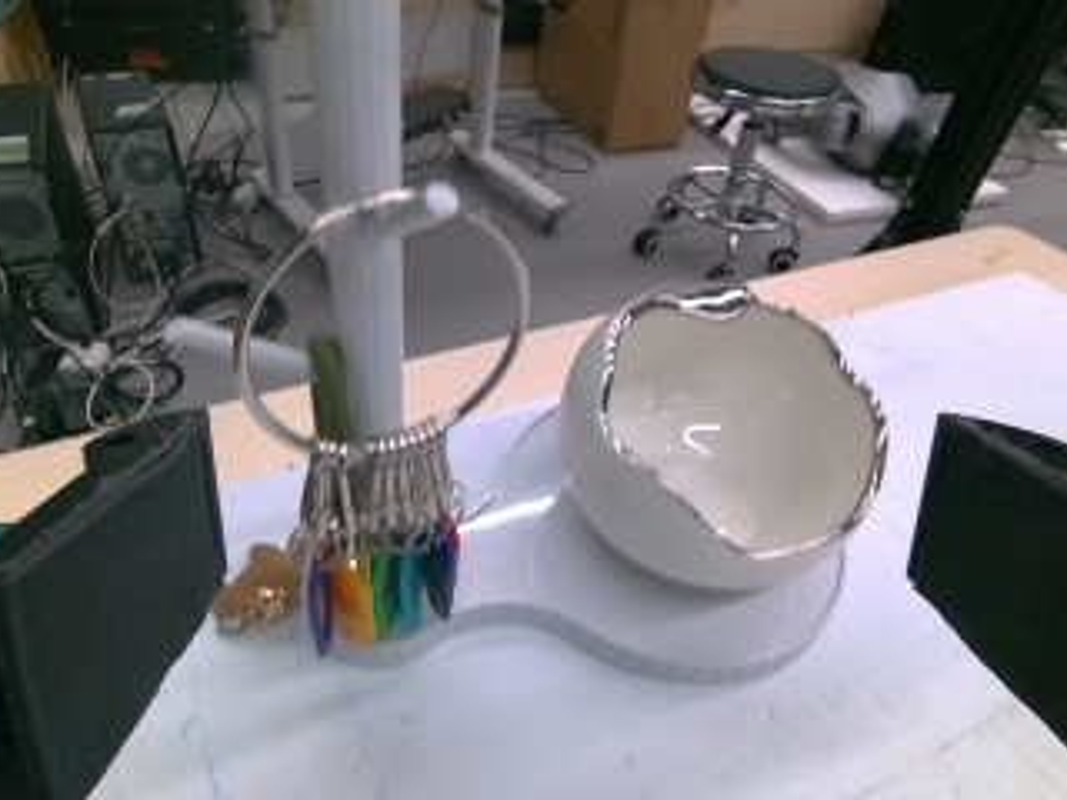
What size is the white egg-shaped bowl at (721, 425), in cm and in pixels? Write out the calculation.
True span ≈ 12.9 cm
Opposite edges: (575, 369), (861, 512)
Span in pixels = sqrt((861 - 575)^2 + (512 - 369)^2) = 320 px
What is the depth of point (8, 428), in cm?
120.1
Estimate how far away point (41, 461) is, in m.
0.39
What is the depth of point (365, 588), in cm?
25.8
